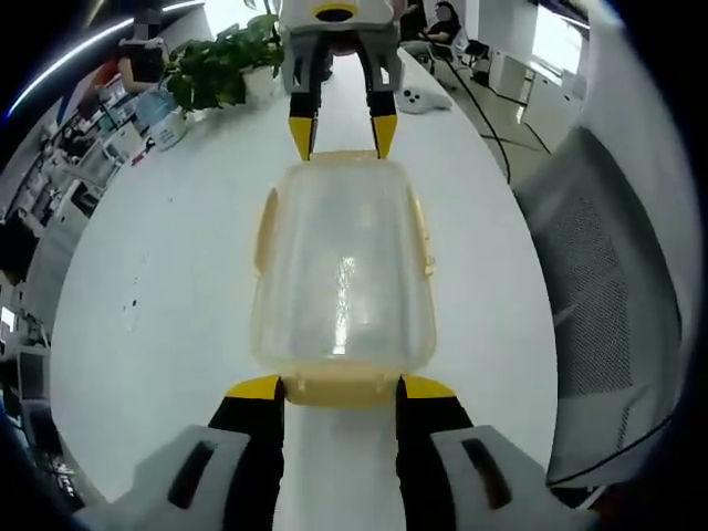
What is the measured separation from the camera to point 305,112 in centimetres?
16.5

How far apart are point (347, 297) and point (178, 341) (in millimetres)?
222

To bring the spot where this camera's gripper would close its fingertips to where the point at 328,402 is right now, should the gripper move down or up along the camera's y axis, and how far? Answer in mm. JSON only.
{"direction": "down", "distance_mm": 20}

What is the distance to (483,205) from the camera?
0.281m

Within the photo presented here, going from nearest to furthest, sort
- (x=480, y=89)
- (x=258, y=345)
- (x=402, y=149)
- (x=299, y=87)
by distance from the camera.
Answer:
(x=299, y=87), (x=258, y=345), (x=402, y=149), (x=480, y=89)

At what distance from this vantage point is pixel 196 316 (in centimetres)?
23.7

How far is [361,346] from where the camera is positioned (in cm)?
18.0

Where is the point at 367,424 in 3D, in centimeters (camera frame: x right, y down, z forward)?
(1.6, 14.1, 17.8)

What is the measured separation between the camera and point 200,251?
0.280m

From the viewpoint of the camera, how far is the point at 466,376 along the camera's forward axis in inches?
7.44

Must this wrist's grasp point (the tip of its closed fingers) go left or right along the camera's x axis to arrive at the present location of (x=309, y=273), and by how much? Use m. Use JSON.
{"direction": "left", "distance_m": 0.033}

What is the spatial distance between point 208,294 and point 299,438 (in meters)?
0.194

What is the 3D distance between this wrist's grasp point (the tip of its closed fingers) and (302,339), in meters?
0.069

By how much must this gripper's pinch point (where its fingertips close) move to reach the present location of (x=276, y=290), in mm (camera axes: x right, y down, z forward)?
(-63, -31, 77)

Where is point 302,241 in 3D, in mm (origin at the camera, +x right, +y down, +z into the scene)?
(-45, -25, 218)

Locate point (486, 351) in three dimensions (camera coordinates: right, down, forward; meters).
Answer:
(0.138, 0.084, 0.198)

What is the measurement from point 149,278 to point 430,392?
397 mm

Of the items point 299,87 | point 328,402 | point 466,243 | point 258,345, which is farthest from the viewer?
point 466,243

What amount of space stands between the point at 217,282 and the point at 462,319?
0.283m

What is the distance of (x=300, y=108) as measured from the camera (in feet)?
0.537

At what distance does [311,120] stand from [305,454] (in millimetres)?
301

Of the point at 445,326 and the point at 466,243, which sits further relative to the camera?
the point at 466,243

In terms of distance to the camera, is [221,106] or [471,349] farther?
[221,106]

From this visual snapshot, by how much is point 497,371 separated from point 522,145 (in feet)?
8.149

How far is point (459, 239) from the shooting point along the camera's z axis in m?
0.258

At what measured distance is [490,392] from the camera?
17.8 centimetres

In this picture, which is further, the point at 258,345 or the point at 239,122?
the point at 239,122
